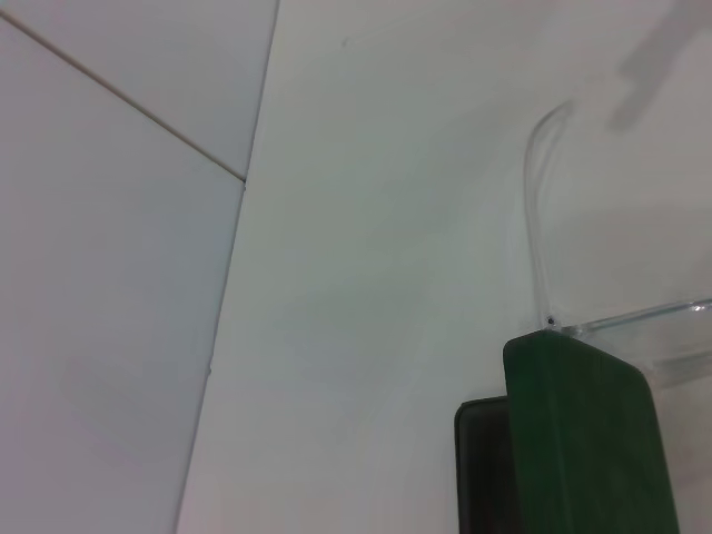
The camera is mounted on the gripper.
Looking at the surface at column 214, row 109 and the surface at column 359, row 396, the one further back is the surface at column 214, row 109.
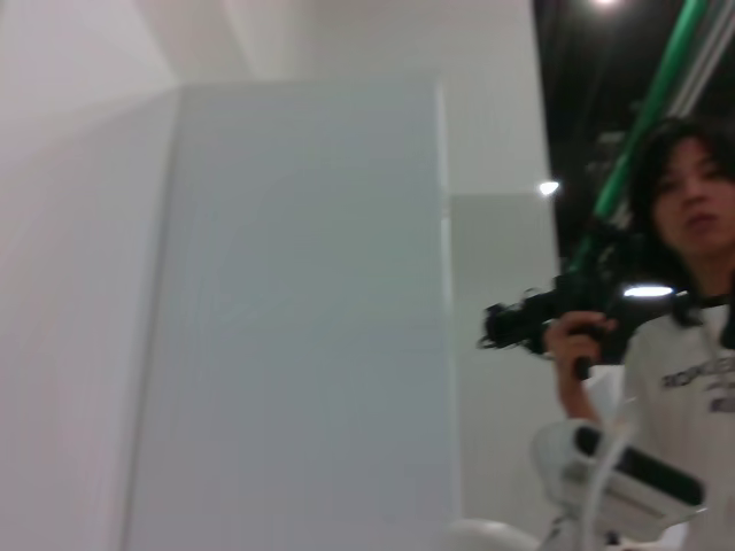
Looking at the surface at column 516, row 296 and the surface at column 608, row 122, the one further back is the surface at column 608, row 122.
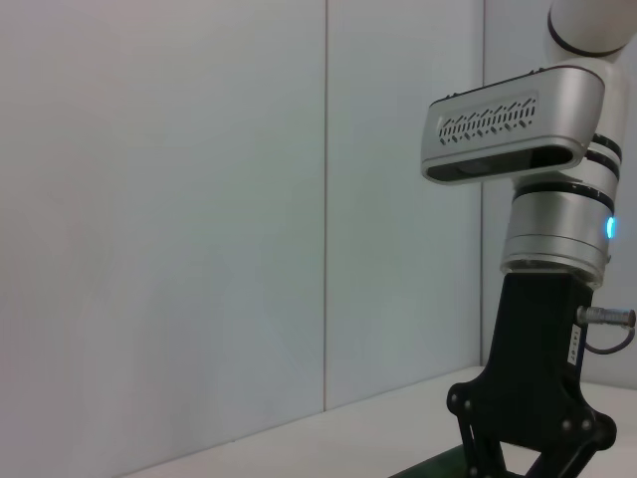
Looking at the surface at column 569, row 188 and the surface at column 261, row 296, the one further back is the surface at column 261, row 296.
